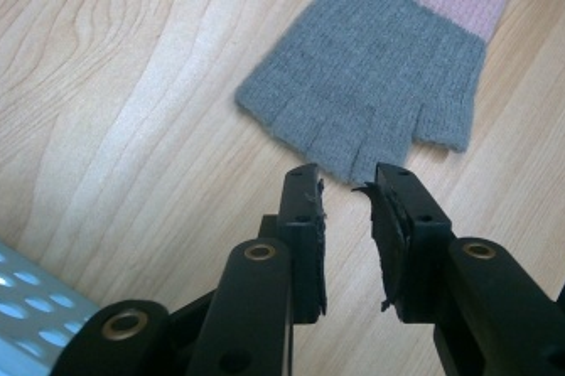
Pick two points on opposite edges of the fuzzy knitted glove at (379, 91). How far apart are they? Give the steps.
Real size ≈ 12.3 cm
Endpoints: (236, 91), (474, 91)
Size in pixels = 474 − 236 = 238 px
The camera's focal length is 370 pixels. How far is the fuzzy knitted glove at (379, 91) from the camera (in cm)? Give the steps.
Distance = focal length × real size / size in pixels = 370 × 12.3 / 238 = 19.1 cm
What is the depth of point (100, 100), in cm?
17.0
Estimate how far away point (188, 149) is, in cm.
17.4
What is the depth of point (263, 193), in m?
0.178
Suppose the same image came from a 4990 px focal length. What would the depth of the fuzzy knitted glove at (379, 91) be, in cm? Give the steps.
Distance = focal length × real size / size in pixels = 4990 × 12.3 / 238 = 257.9 cm
